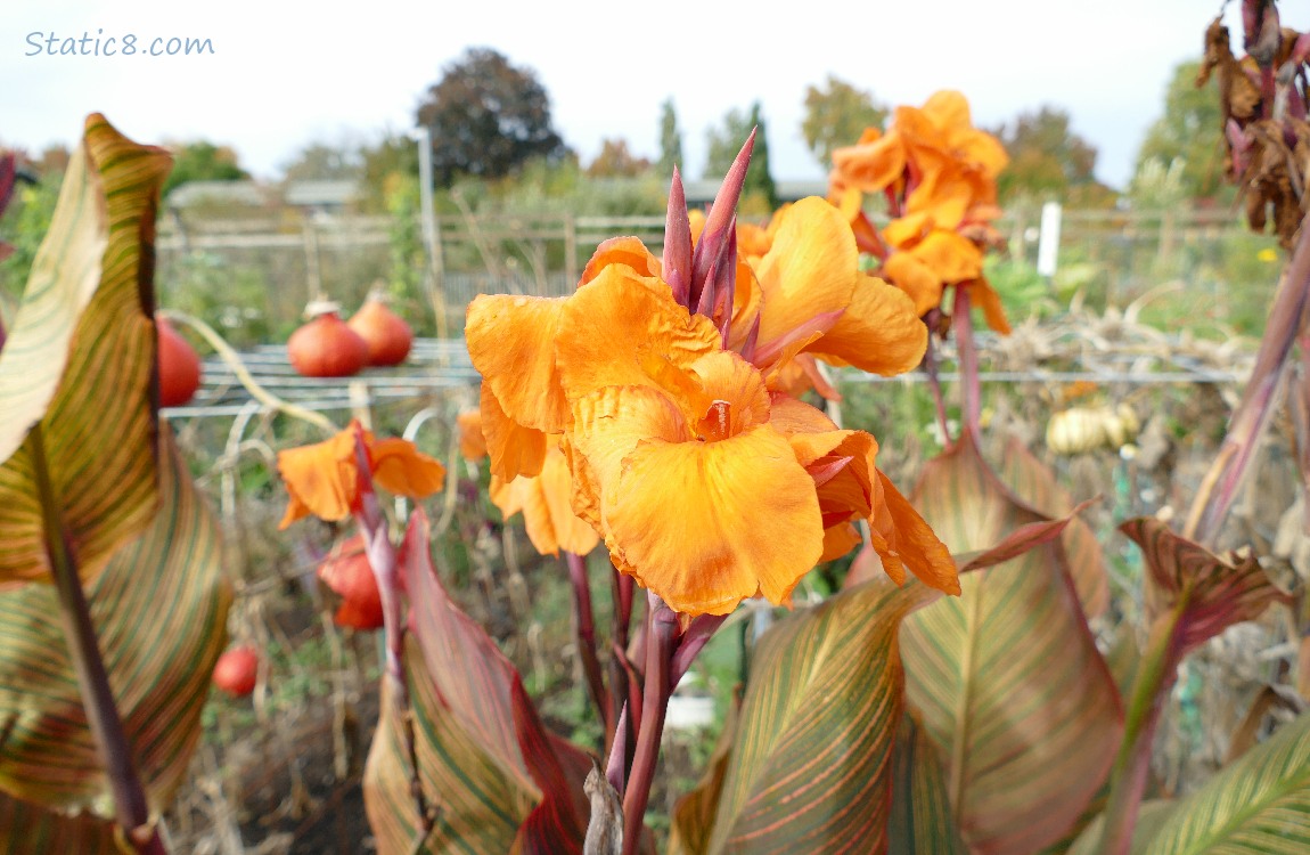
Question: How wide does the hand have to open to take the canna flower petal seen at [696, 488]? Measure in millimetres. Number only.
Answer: 56

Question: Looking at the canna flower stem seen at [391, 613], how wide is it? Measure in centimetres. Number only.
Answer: 0.9

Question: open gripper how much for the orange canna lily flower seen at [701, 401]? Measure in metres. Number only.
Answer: 0.110

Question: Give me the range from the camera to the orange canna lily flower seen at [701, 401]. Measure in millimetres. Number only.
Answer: 266

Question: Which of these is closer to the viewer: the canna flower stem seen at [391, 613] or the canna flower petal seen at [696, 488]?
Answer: canna flower petal

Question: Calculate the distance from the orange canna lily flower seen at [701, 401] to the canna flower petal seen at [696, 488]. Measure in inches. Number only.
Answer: 1.3

